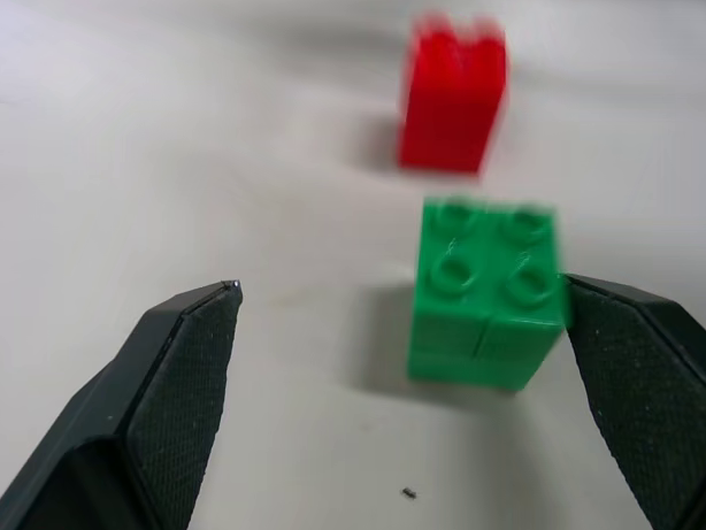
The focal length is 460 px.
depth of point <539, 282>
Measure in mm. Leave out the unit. 98
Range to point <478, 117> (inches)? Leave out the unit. 5.7
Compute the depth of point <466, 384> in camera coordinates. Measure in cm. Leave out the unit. 12.0
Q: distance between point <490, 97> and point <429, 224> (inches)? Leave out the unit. 2.2
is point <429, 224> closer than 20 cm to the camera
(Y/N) Y
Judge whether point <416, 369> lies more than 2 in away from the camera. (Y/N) Y
